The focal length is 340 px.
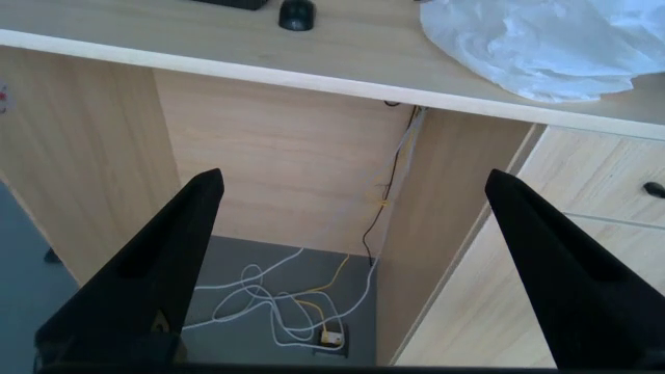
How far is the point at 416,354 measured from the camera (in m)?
0.834

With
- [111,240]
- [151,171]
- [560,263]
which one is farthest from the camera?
[151,171]

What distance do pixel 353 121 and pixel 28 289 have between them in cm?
121.5

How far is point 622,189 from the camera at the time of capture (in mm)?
428

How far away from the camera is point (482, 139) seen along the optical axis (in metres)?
0.545

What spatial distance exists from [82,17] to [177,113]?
55.2 centimetres

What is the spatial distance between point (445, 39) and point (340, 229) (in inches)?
33.75

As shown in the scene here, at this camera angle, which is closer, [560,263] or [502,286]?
[560,263]

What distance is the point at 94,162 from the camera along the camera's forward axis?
2.351 feet

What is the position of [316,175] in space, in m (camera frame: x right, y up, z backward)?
(-0.053, 0.053, -1.059)

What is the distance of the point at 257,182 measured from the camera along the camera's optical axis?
3.608ft

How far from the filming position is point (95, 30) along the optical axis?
1.250ft

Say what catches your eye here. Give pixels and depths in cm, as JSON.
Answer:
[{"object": "shopping bag", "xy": [540, 47], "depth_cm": 35.9}]

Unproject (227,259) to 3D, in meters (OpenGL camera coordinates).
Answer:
(-0.389, -0.245, -1.247)

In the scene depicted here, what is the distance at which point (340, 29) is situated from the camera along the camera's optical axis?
0.465m

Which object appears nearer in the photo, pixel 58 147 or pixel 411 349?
pixel 58 147

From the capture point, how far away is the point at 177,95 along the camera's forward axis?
906mm

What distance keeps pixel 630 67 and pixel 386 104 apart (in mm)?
564
